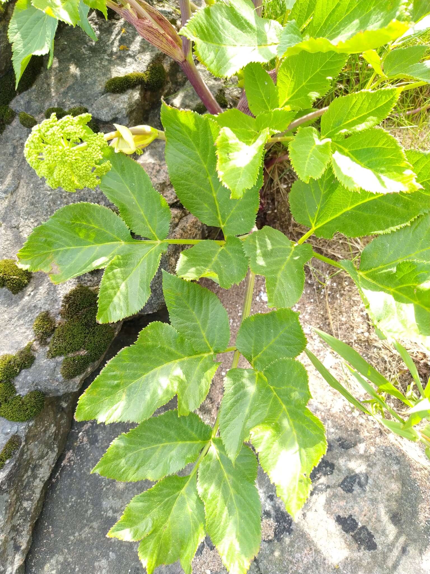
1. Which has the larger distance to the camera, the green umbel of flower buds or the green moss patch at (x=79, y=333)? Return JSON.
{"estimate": "green moss patch"}
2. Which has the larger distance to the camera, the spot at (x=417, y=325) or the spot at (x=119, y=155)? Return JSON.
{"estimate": "spot at (x=119, y=155)"}
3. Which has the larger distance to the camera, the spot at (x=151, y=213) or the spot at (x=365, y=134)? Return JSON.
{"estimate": "spot at (x=151, y=213)"}
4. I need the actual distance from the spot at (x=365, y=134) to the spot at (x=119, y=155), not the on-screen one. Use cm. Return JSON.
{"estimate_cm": 18.2}
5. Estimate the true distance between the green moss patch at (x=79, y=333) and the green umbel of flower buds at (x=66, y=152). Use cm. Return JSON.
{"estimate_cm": 19.1}
